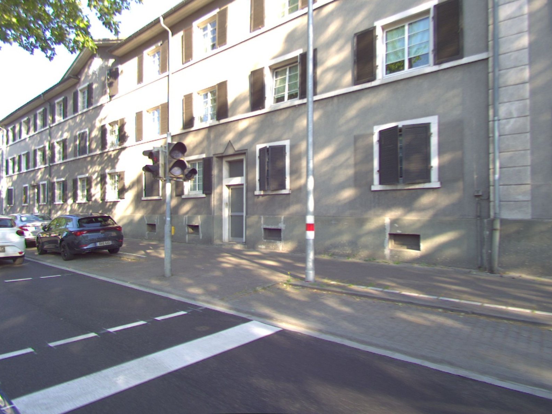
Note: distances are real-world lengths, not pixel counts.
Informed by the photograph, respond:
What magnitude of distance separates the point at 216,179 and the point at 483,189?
8.90 m

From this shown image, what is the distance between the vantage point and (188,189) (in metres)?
14.7

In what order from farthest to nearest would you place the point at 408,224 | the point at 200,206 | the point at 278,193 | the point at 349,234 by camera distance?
the point at 200,206 → the point at 278,193 → the point at 349,234 → the point at 408,224

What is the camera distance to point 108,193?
19.0 metres

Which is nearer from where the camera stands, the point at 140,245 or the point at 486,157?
the point at 486,157

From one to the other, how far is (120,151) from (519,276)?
1758 cm

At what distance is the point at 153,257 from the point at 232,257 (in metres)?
2.65

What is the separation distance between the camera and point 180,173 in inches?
298

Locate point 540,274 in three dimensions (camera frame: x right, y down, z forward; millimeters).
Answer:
(5271, 1304, 7285)

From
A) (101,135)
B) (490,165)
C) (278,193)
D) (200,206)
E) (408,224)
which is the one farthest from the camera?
(101,135)

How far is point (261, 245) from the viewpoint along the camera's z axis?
1192 cm

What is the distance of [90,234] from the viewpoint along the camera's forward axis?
10.4 metres

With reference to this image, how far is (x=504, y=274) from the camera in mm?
7540

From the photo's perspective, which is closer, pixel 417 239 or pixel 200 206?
pixel 417 239

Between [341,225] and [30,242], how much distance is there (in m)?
8.87

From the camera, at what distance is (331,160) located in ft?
34.4

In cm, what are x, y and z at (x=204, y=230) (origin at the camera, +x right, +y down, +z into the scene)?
(-288, 94, 1365)

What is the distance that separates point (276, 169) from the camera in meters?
11.5

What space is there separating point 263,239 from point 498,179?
22.5ft

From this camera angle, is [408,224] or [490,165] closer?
[490,165]

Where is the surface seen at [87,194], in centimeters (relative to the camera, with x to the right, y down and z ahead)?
(-1148, -76, 2026)

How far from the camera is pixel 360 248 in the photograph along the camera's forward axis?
9.75 metres

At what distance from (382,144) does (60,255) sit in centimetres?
1056
